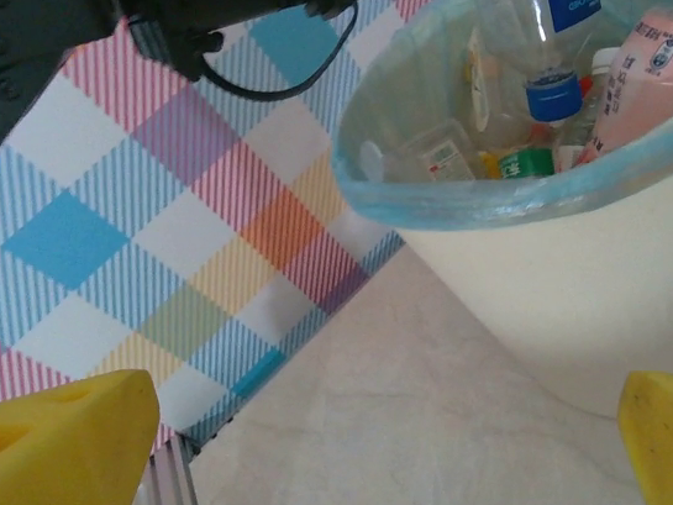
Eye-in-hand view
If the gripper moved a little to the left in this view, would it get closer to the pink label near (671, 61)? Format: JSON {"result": "no"}
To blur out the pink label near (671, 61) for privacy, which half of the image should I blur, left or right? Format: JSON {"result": "right"}
